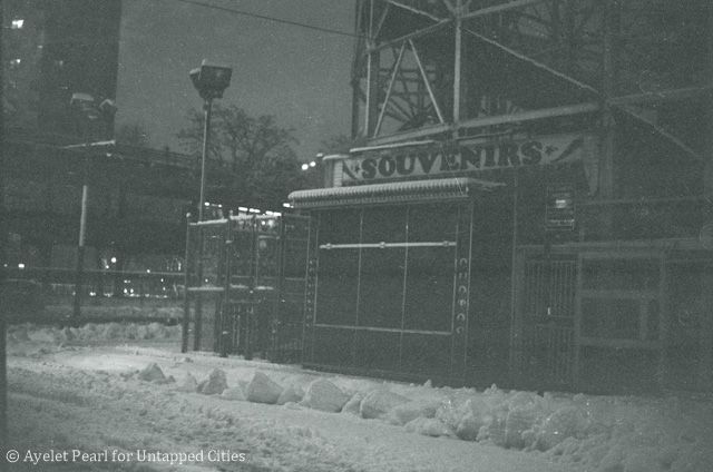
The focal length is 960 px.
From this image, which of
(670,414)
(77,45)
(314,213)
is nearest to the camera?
(670,414)

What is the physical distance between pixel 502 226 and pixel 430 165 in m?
4.34

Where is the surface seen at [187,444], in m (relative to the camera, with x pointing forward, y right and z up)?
(8.70, -1.52, -1.89)

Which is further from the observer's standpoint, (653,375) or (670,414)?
(653,375)

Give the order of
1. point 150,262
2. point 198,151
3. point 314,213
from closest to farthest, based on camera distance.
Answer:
point 314,213 < point 198,151 < point 150,262

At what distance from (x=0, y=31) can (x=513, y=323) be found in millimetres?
9703

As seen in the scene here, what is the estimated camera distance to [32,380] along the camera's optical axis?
43.2ft

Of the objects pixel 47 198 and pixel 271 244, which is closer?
pixel 271 244

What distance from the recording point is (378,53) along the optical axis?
24516 millimetres

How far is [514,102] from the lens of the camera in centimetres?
2508

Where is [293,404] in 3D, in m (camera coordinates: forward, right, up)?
(12.27, -0.80, -2.15)

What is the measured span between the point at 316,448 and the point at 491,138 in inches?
422

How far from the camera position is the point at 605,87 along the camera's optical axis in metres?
18.9

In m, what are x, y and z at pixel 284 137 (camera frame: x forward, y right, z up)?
(57.84, -4.31, 5.91)

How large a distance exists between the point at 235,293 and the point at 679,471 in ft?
40.2

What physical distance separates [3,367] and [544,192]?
31.6 feet

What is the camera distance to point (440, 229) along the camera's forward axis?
50.5 ft

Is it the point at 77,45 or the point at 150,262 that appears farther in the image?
the point at 150,262

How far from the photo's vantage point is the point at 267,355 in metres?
18.5

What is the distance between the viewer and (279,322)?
59.6ft

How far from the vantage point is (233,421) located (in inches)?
398

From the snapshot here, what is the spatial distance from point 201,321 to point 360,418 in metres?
9.20

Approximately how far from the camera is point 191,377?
13.5m
